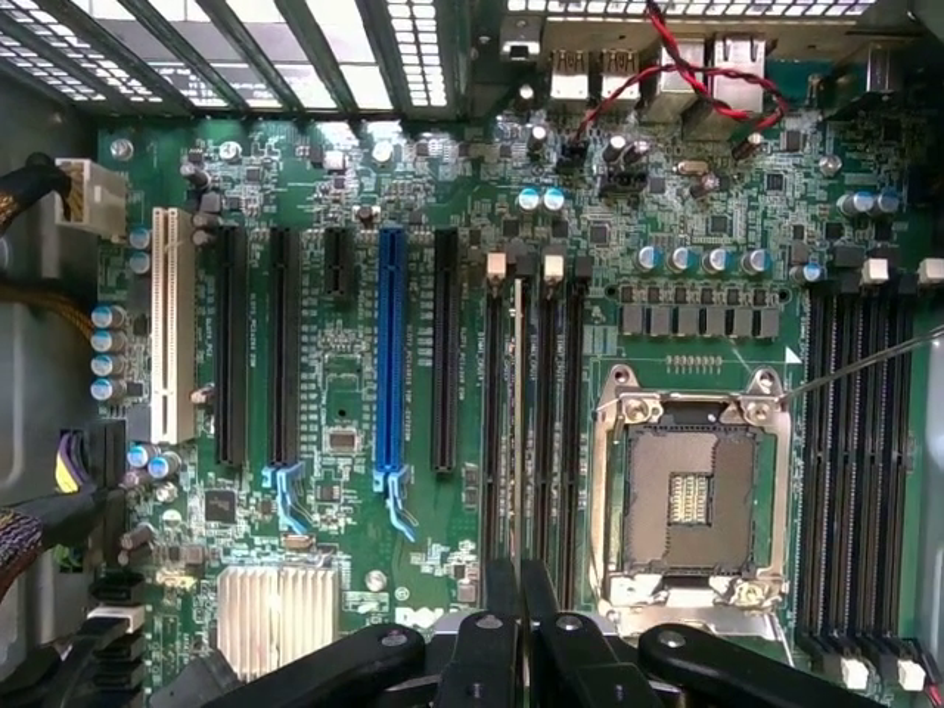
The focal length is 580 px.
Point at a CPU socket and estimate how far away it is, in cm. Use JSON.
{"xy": [689, 496], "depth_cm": 22.5}
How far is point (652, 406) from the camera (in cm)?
22.2
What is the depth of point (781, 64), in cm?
20.6
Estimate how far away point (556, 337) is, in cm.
22.3
